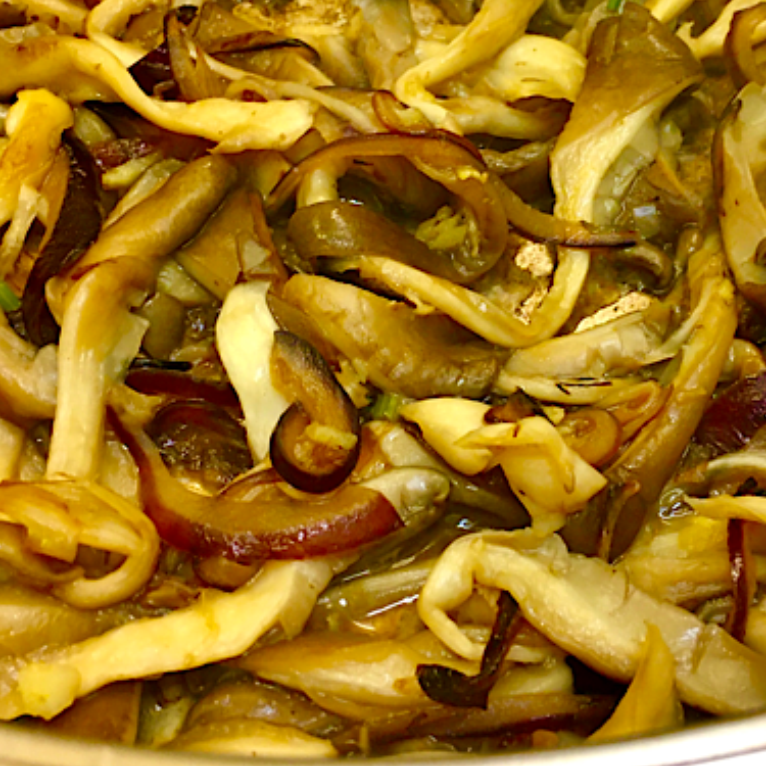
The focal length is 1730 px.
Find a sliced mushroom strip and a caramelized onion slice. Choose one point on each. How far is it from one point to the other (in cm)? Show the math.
Sliced mushroom strip: pixel (599, 621), depth ≈ 27.4 cm
Caramelized onion slice: pixel (254, 515), depth ≈ 28.5 cm
Offset across the image ≈ 5.8 cm
Depth offset = 28.5 - 27.4 = 1.1 cm
Straight-line distance = √(offset across the image² + depth offset²) = √(5.8² + 1.1²) = 5.9 cm
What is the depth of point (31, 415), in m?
0.301
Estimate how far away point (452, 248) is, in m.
0.328
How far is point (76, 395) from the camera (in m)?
0.297
